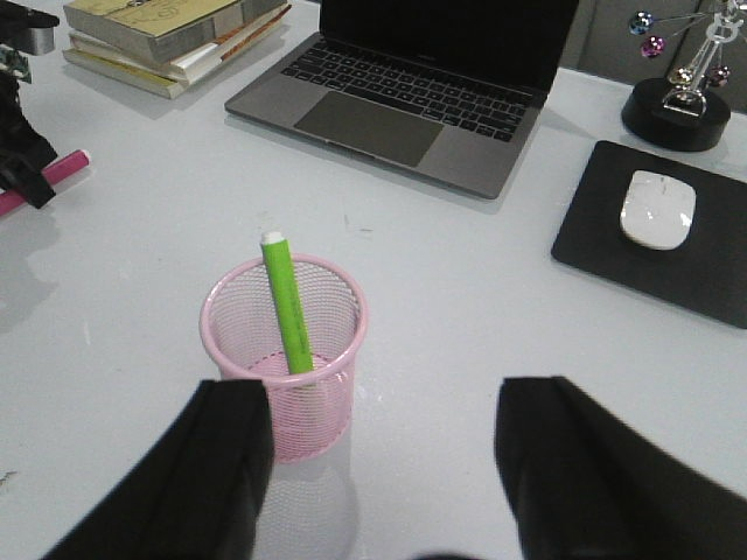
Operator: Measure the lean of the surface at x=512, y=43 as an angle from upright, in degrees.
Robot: 9
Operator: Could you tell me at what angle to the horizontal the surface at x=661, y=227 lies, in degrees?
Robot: 9
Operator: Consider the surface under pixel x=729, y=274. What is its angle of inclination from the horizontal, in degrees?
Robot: 0
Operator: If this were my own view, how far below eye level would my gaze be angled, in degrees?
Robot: 48
